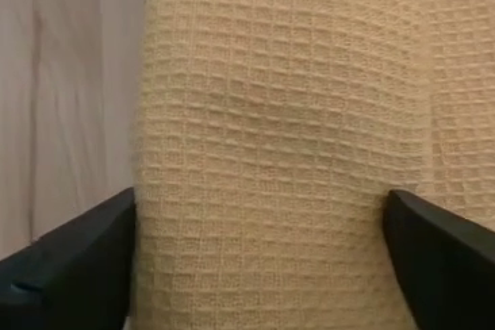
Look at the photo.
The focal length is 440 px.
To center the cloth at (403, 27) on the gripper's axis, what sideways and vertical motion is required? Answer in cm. Move the gripper 3.4 centimetres to the right and 4.1 centimetres up.
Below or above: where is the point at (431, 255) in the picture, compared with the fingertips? In the picture, the point at (431, 255) is below the fingertips.
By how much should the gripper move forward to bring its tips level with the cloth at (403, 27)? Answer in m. I'd say 0.018 metres.
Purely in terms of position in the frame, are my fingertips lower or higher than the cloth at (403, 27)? In the frame, the fingertips appear lower than the cloth at (403, 27).
